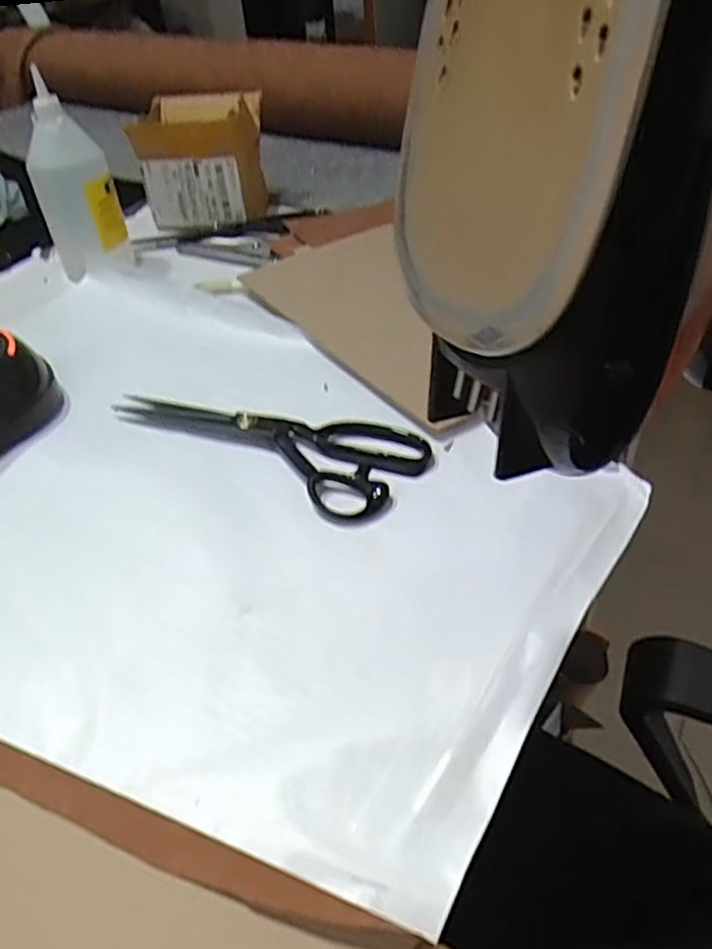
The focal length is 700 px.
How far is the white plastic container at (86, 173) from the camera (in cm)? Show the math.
Opposite edges: (34, 65), (99, 266)
Real size ≈ 22.0 cm
Size in pixels = √((99 - 34)² + (266 - 65)²) = 211 px
Depth = focal length × real size / size in pixels = 700 × 22.0 / 211 = 73.0 cm
